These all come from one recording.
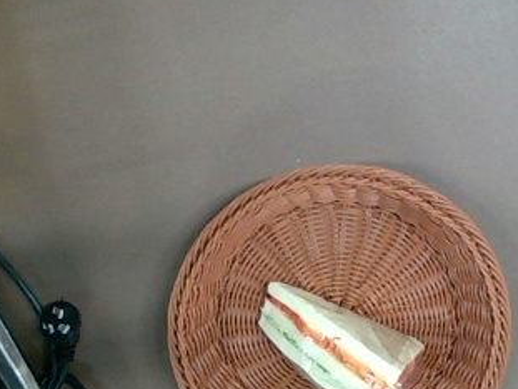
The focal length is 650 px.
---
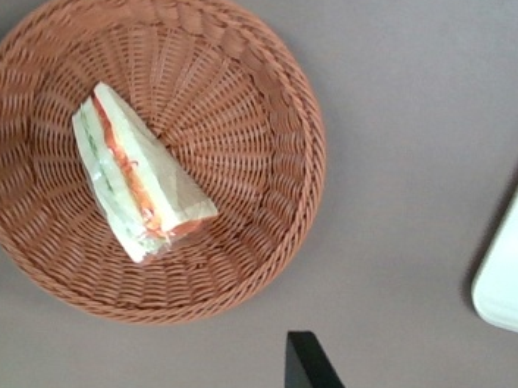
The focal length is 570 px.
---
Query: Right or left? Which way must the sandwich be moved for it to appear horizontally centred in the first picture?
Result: Left
